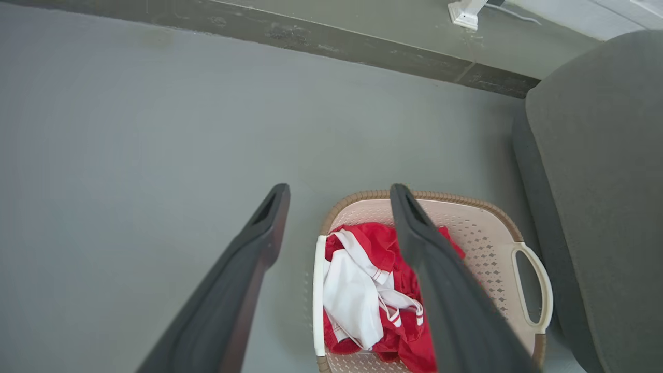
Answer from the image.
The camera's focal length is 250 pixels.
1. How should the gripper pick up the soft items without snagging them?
Pinch a loose fold of the fabric and lift it slowly straight up, clear of the rim.
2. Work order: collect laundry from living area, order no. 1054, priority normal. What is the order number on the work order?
No. 1054
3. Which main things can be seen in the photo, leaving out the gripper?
Basket, red and white fabric, grey upholstered furniture
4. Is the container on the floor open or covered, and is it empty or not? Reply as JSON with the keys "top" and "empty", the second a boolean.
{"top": "open", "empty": false}
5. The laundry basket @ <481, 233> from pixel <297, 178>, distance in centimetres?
approx. 30.2 cm
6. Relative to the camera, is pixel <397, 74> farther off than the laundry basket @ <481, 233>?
yes
